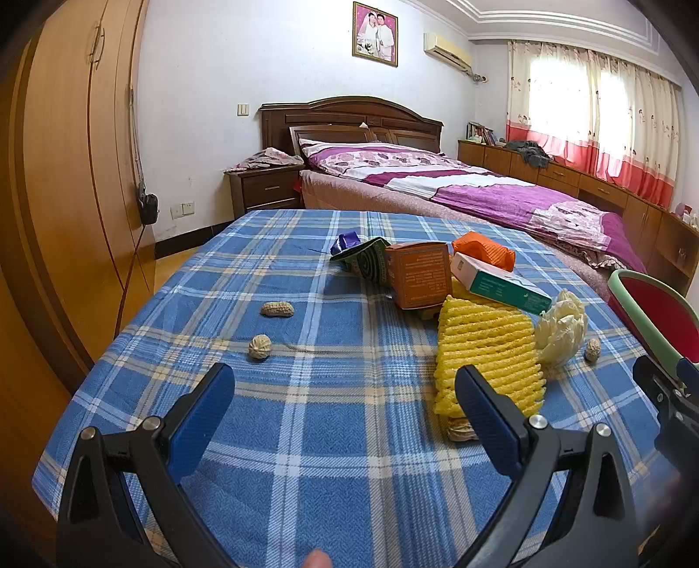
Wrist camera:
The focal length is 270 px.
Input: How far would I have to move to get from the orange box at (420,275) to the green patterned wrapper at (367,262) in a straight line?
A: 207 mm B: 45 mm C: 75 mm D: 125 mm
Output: C
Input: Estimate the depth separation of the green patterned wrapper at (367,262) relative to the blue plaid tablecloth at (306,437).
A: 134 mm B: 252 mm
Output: A
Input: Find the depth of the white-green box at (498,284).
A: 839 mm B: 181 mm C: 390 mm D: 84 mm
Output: B
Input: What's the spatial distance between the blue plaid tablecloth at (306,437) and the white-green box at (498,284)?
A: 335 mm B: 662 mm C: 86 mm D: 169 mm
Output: D
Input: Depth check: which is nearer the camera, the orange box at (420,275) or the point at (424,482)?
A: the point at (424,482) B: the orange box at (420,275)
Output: A
